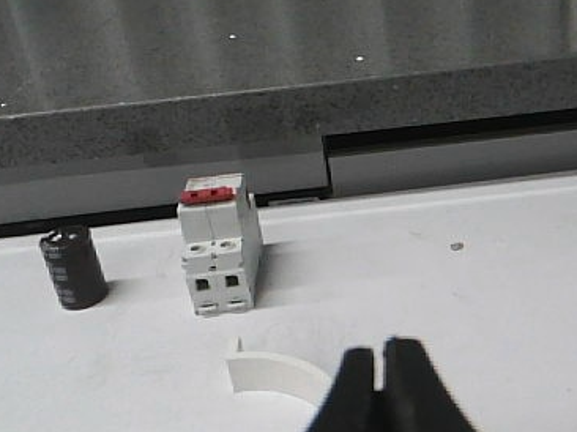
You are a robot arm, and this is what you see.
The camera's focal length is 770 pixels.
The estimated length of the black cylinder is 5.4 cm.
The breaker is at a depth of 46.1 cm.
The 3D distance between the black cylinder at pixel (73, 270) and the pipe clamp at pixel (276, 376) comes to 16.6 cm.
